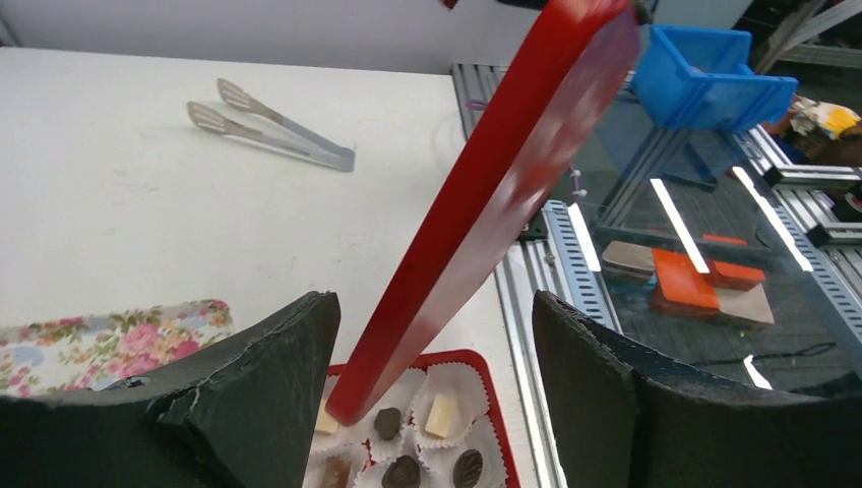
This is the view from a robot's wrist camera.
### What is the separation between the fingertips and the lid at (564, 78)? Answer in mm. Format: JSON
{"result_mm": 80}

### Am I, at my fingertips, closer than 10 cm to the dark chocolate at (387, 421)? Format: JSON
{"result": false}

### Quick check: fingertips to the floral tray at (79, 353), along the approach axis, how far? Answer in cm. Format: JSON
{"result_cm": 10.5}

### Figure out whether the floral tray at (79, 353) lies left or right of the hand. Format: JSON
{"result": "left"}

